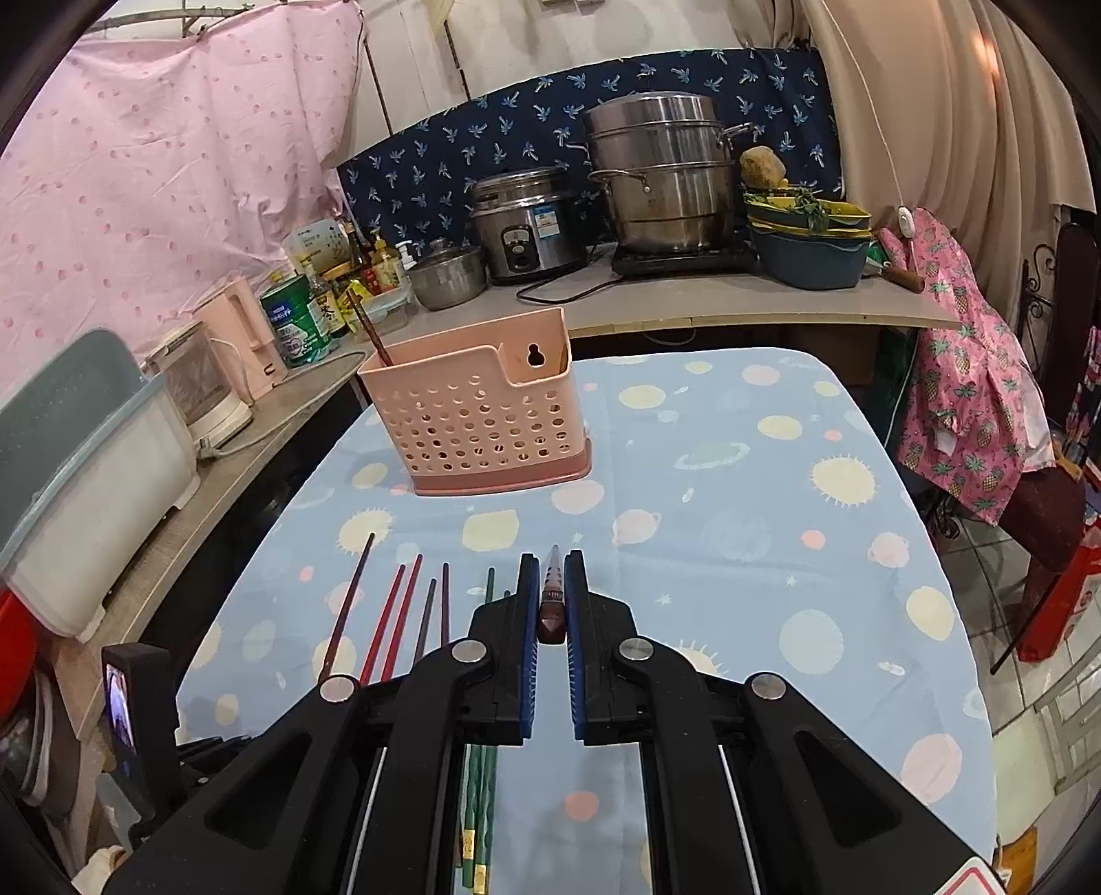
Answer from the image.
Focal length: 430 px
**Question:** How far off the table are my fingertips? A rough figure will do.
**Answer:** I'd estimate 6 inches.

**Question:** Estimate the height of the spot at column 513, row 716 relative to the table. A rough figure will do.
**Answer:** Its height is 7 inches.

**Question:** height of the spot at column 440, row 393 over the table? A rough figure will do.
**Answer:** Its height is 4 inches.

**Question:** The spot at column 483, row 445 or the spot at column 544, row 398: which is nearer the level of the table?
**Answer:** It's the spot at column 483, row 445.

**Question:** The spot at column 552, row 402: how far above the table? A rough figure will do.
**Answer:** Its height is 3 inches.

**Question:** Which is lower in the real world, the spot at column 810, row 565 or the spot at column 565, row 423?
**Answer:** The spot at column 810, row 565 is lower.

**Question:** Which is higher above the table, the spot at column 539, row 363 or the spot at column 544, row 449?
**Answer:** The spot at column 539, row 363 is higher.

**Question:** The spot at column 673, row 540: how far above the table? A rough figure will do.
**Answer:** It's 0 inches up.

